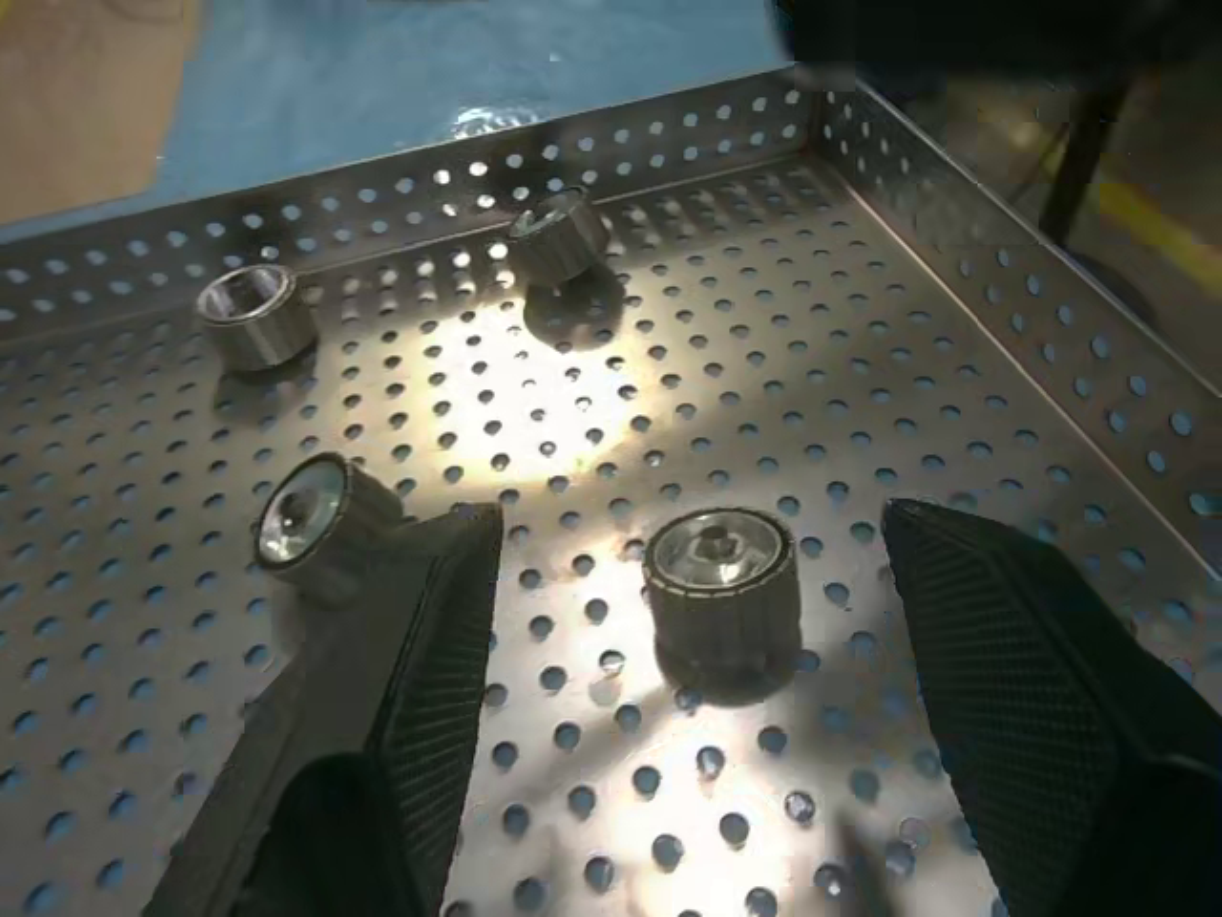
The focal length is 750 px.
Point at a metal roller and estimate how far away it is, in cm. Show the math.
Location: (256, 319)
Opposite edges: (209, 337), (302, 299)
Apparent size = √((302 - 209)² + (337 - 299)²) = 100 px
True size ≈ 3.5 cm
Distance from the camera = focal length · true size / apparent size = 750 · 3.5 / 100 = 26.2 cm
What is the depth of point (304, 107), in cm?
40.1
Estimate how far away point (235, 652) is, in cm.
19.6
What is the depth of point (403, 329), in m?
0.273
